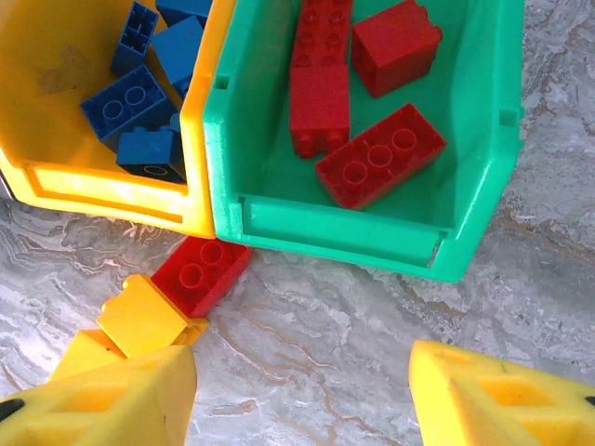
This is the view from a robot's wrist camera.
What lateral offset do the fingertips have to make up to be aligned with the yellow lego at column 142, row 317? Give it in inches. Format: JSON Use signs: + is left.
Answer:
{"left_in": 3.1}
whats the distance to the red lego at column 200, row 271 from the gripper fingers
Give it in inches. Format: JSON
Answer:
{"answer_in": 4.5}
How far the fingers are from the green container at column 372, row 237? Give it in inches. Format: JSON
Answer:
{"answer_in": 3.3}
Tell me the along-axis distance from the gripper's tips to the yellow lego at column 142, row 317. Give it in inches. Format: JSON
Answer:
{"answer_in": 2.9}
